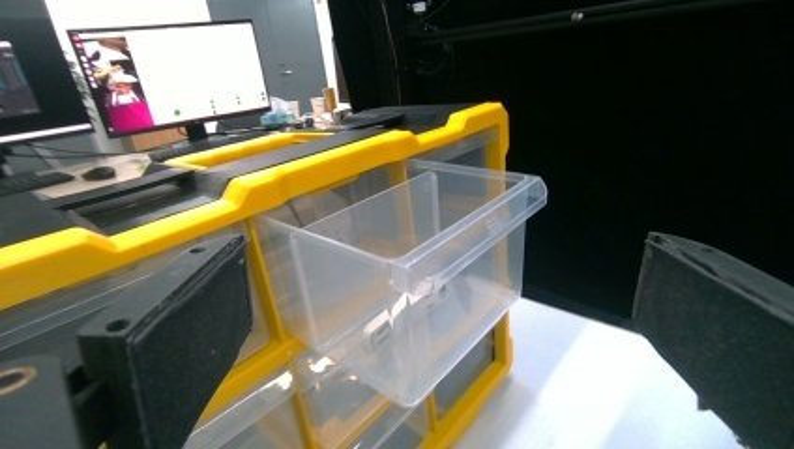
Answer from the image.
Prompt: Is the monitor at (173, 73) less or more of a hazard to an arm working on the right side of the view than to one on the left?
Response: Less.

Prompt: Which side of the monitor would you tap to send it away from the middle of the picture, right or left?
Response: Right.

